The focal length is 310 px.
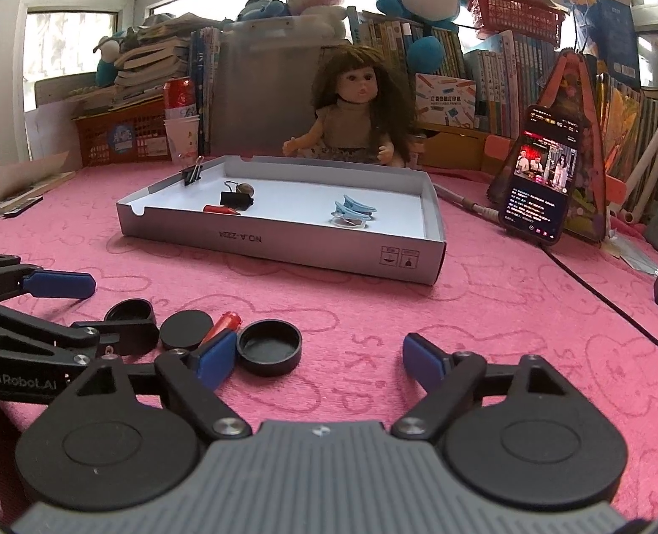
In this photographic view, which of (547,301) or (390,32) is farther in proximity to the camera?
(390,32)

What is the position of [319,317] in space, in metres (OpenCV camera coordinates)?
(-0.006, 0.031, 0.191)

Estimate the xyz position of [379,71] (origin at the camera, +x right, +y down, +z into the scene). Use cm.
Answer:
(8.5, -32.0, 44.1)

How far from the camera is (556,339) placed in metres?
0.170

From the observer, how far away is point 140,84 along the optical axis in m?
0.534

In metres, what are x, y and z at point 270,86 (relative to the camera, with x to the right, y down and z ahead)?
(-0.117, -0.366, 0.556)

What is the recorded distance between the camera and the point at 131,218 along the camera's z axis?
0.258 metres

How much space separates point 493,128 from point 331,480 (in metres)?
0.639

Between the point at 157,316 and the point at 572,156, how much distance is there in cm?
43.9

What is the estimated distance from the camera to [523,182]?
0.995ft

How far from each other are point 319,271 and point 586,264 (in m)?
0.296

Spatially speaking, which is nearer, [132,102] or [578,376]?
[578,376]

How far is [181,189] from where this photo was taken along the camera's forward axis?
1.184ft

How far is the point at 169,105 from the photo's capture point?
0.502 m

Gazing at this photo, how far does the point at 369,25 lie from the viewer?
504mm

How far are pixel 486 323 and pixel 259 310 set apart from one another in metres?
0.148

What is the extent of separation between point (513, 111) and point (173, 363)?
0.668 metres

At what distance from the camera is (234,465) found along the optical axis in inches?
1.77

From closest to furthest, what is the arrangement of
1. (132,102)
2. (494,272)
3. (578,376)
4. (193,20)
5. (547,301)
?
1. (578,376)
2. (547,301)
3. (494,272)
4. (193,20)
5. (132,102)

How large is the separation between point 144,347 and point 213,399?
11.4cm

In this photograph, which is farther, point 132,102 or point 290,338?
point 132,102

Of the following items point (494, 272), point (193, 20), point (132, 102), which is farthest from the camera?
point (132, 102)

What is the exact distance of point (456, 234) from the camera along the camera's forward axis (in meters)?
0.308
